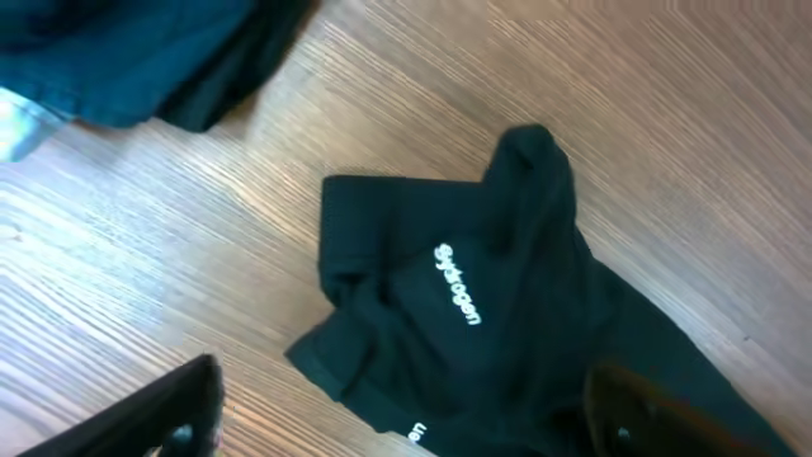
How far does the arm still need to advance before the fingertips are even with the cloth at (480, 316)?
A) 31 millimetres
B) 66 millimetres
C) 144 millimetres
C) 144 millimetres
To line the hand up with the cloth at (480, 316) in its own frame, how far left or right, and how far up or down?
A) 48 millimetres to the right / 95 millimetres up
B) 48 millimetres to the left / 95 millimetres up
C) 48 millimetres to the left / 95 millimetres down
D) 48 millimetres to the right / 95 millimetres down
D) 48 millimetres to the right / 95 millimetres down
